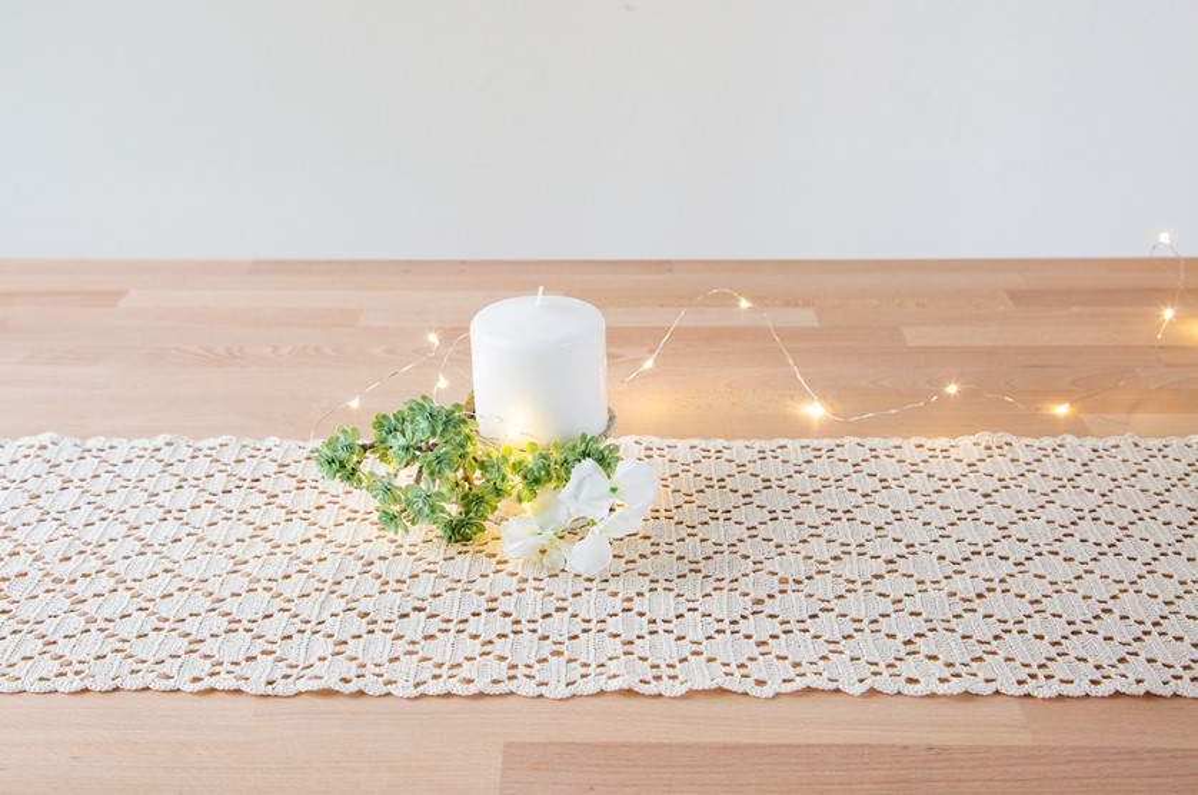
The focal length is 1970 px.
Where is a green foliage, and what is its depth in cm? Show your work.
Position in the image: (448, 469)
Opposite edges: (316, 463), (614, 469)
Size in pixels = √((614 − 316)² + (469 − 463)²) = 298 px
Actual size ≈ 16.1 cm
Depth = focal length × actual size ÷ size in pixels = 1970 × 16.1 ÷ 298 = 106.4 cm
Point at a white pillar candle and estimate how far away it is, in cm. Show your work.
Position in the image: (539, 369)
Opposite edges: (529, 296), (549, 441)
Size in pixels = √((549 − 529)² + (441 − 296)²) = 146 px
Actual size ≈ 8.1 cm
Depth = focal length × actual size ÷ size in pixels = 1970 × 8.1 ÷ 146 = 109.3 cm
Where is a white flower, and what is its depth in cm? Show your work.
Position in the image: (609, 491)
Opposite edges: (561, 495), (656, 481)
Size in pixels = √((656 − 561)² + (495 − 481)²) = 96 px
Actual size ≈ 5.2 cm
Depth = focal length × actual size ÷ size in pixels = 1970 × 5.2 ÷ 96 = 106.7 cm
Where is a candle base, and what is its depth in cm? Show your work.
Position in the image: (502, 442)
Opposite edges: (466, 412), (615, 429)
Size in pixels = √((615 − 466)² + (429 − 412)²) = 150 px
Actual size ≈ 8.5 cm
Depth = focal length × actual size ÷ size in pixels = 1970 × 8.5 ÷ 150 = 111.6 cm
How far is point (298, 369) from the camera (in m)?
1.338
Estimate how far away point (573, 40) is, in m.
1.598
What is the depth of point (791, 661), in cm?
99.1
